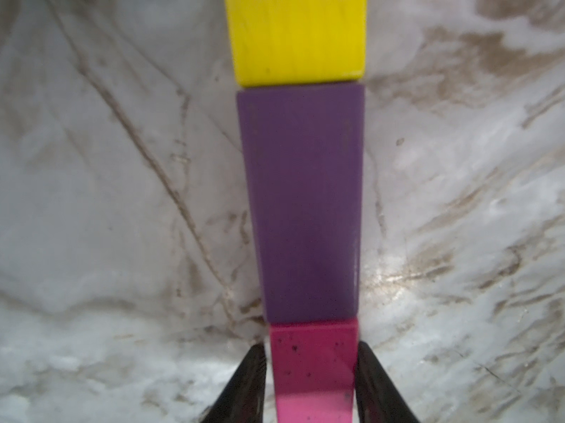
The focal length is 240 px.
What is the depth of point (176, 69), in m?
0.06
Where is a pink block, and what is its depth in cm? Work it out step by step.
Location: (313, 348)
Edges: (273, 372), (353, 370)
Size in pixels = sqrt((353 - 273)**2 + (372 - 370)**2) = 80 px
Actual size ~ 2.7 cm
Depth = focal length * actual size / size in pixels = 240 * 2.7 / 80 = 8.1 cm
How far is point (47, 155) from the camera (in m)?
0.07
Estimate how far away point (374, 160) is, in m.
0.07
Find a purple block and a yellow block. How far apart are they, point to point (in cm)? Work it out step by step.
Purple block: at (305, 241), depth ~ 6.4 cm
Yellow block: at (298, 41), depth ~ 5.0 cm
Gap in the image plane ~ 4.0 cm
Depth gap = 6.4 - 5.0 = 1.4 cm
Straight-line distance = sqrt(gap in the image plane**2 + depth gap**2) = sqrt(4.0**2 + 1.4**2) = 4.2 cm
